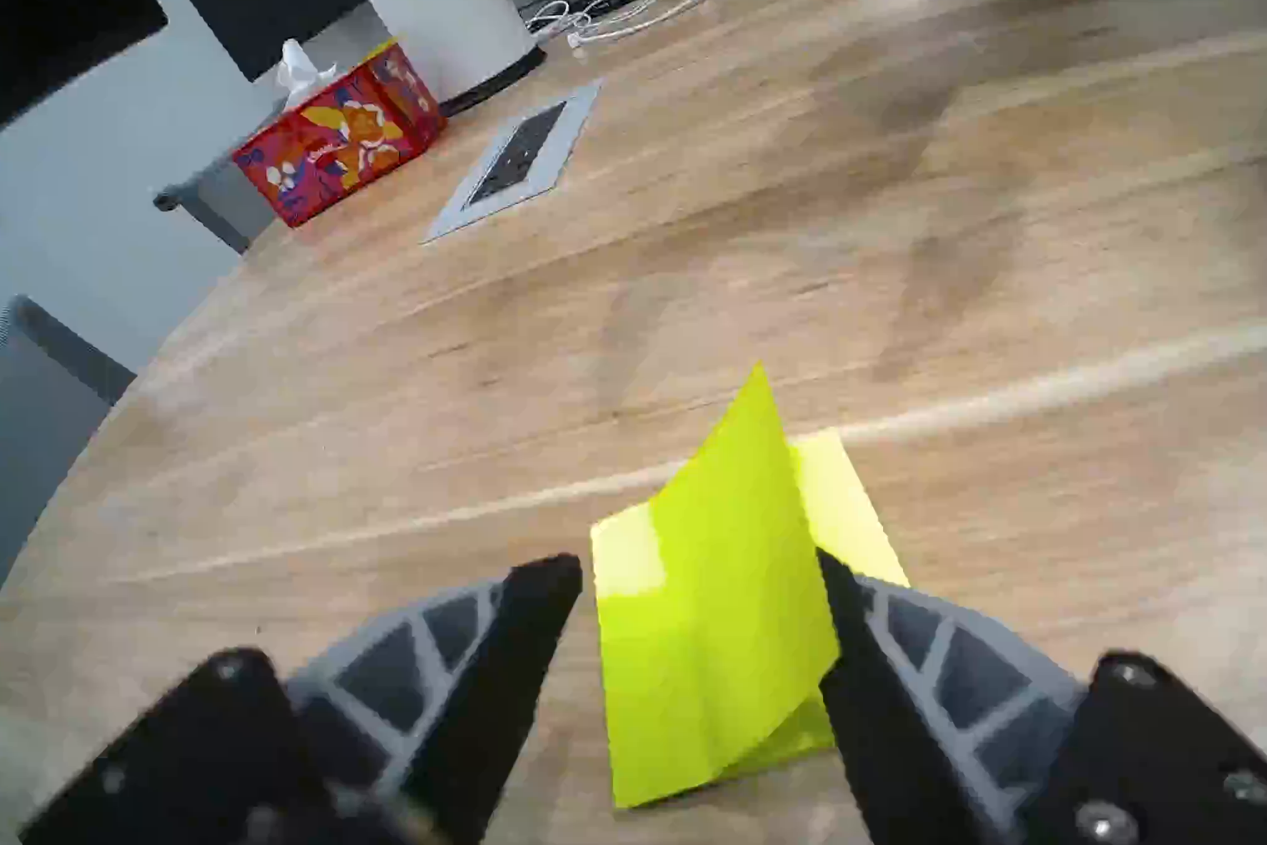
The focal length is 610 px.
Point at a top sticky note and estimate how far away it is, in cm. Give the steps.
Pixel: (720, 593)
Endpoints: (608, 741), (861, 486)
Span in the image = √((861 − 608)² + (741 − 486)²) = 359 px
Actual span ≈ 8.6 cm
Depth = focal length × actual span / span in the image = 610 × 8.6 / 359 = 14.6 cm
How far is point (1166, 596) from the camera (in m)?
0.11
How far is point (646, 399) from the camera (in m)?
0.22
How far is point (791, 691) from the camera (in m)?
0.11
